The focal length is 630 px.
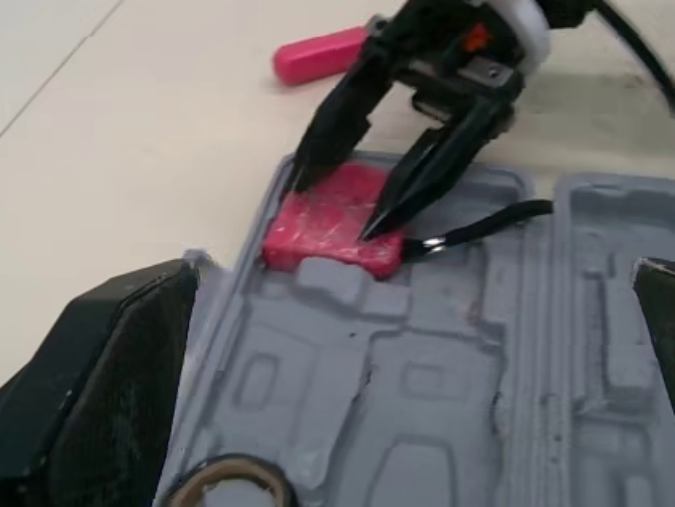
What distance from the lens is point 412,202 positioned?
0.26 meters

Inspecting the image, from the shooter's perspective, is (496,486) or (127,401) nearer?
(127,401)

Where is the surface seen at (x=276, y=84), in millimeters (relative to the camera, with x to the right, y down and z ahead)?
(-36, -101, 374)

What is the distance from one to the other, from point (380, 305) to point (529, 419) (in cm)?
7.3

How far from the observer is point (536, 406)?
0.22 m

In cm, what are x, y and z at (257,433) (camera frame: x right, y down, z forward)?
(-2.8, 6.4, 23.0)

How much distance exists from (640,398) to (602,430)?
1.8 cm

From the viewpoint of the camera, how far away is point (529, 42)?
245 mm

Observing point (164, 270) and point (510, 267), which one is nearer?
point (164, 270)

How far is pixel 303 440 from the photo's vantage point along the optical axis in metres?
0.23

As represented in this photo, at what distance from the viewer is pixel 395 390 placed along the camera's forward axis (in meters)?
0.24

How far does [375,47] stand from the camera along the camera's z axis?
25.8 cm

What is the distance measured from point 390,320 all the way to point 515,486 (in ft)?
0.26

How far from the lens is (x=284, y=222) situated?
279 millimetres

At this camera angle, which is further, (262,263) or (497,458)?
(262,263)

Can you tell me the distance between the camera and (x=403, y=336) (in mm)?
250

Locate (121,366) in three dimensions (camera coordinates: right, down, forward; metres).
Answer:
(-0.024, 0.012, 0.071)

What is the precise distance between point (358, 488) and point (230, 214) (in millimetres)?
149

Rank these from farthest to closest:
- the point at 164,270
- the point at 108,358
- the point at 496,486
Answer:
1. the point at 496,486
2. the point at 164,270
3. the point at 108,358

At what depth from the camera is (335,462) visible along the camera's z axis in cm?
22.1

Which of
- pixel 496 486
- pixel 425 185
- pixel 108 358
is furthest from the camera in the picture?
pixel 425 185

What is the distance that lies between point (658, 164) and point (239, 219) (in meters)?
0.20
